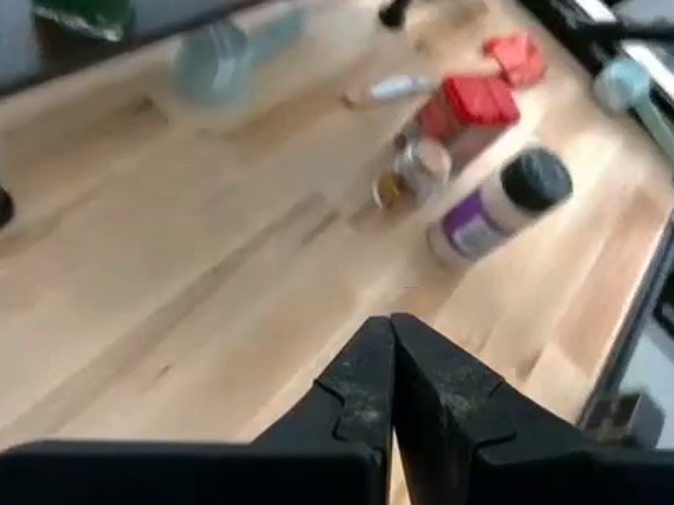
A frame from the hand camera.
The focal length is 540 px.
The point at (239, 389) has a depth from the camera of 327 mm.
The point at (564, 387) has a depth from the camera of 439 mm.
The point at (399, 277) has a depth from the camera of 414 mm.
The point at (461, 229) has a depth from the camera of 406 mm.
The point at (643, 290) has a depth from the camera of 537 mm.
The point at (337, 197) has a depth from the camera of 421 mm.
